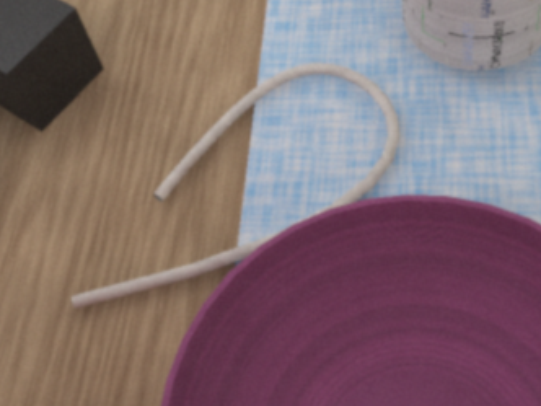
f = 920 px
direct distance the cube at (25, 51)–the surface at (160, 338): 6.6 in
distance from camera to the cube at (25, 51): 19.0 in
the surface at (372, 82) depth value: 19.6 in
the surface at (25, 51) camera distance: 19.0 in
the surface at (238, 273) camera depth: 15.4 in
farther object (the surface at (299, 229) | the surface at (238, 147)): the surface at (238, 147)
the surface at (268, 142) camera range: 19.4 in
the surface at (160, 338) camera depth: 17.6 in
